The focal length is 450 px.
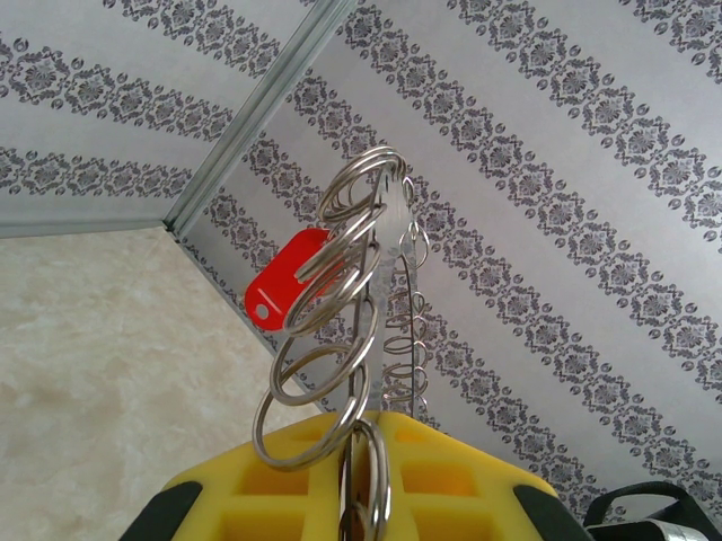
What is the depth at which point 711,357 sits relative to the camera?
23.27 inches

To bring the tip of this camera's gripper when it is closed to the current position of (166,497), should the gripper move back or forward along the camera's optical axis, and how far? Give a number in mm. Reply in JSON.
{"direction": "back", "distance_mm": 33}

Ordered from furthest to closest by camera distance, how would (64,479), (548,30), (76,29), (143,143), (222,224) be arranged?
1. (222,224)
2. (143,143)
3. (548,30)
4. (76,29)
5. (64,479)

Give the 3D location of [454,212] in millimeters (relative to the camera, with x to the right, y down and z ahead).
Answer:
(155, -95, 686)

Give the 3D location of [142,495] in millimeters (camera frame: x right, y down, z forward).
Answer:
(-212, 223, 443)

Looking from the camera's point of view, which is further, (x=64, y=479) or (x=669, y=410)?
(x=669, y=410)

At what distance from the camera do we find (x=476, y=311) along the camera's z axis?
69.5cm

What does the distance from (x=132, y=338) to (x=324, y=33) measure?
545 mm

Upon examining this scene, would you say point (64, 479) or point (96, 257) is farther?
point (96, 257)

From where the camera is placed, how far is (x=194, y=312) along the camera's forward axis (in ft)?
2.267

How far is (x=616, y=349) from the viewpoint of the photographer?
0.631 meters

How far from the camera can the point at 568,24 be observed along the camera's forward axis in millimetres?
593

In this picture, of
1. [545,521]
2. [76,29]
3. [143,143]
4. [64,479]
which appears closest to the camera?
[545,521]

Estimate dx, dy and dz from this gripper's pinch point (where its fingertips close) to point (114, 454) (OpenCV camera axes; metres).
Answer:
(-0.247, 0.152, 0.359)

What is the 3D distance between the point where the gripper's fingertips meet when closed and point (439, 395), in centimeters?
67.9

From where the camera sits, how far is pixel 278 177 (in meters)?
0.787

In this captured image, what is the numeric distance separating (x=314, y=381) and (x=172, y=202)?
425 mm

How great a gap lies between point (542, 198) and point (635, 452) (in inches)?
15.58

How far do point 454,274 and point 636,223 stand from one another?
0.258 metres

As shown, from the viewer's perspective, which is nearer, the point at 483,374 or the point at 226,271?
the point at 483,374

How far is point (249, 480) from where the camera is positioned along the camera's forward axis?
69 millimetres

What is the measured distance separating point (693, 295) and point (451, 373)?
351mm

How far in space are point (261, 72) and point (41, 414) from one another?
57.6 cm

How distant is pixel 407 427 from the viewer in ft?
0.271

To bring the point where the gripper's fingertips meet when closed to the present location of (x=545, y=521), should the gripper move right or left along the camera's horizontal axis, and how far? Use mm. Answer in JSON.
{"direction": "right", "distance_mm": 23}

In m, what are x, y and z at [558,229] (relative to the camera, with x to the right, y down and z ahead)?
(0.295, -0.065, 0.635)

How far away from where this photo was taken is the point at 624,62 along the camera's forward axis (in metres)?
0.577
